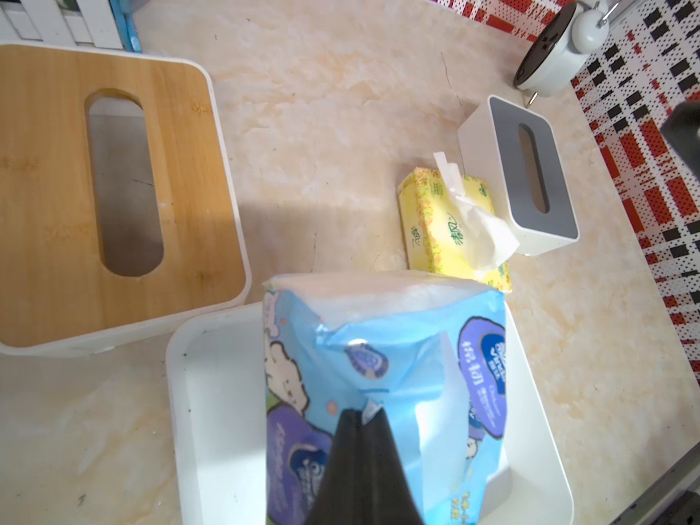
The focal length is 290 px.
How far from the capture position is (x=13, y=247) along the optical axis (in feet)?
0.50

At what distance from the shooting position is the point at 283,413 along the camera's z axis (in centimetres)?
10.2

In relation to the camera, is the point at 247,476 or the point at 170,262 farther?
the point at 247,476

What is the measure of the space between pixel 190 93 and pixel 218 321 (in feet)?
0.50

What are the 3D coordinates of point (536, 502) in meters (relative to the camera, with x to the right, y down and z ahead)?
(0.164, 0.197, 0.256)

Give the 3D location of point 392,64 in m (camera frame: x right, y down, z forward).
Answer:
(0.057, -0.251, 0.395)

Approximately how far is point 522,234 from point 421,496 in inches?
11.84

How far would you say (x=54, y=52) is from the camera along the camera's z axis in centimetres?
18.6

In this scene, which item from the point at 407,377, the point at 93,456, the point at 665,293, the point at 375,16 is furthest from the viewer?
the point at 665,293

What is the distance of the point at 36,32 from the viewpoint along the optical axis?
0.23 meters

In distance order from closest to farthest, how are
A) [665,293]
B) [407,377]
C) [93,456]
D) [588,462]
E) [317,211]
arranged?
1. [407,377]
2. [93,456]
3. [317,211]
4. [588,462]
5. [665,293]

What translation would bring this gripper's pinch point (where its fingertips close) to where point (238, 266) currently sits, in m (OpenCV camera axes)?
(-0.074, -0.047, 0.096)

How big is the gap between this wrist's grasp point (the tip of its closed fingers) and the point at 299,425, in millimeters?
19

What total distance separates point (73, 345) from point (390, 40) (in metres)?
0.46

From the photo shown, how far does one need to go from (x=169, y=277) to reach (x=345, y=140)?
227 mm

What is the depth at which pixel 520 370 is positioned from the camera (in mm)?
262

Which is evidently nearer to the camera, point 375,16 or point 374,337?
point 374,337

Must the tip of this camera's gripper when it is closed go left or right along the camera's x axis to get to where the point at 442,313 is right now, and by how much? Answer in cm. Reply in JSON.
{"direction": "right", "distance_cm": 3.1}

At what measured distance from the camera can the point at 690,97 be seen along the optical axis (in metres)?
0.49

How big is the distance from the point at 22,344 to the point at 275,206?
0.18 m

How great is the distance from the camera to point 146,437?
195 millimetres

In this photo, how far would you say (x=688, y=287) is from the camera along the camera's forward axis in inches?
20.09

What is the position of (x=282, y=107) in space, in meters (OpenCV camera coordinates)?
(-0.069, -0.151, 0.308)

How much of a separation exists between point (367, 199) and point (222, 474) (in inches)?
9.88

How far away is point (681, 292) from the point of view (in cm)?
51.8

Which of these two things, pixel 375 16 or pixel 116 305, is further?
pixel 375 16

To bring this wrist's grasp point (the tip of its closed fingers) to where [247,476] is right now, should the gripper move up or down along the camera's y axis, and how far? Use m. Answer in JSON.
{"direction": "down", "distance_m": 0.090}
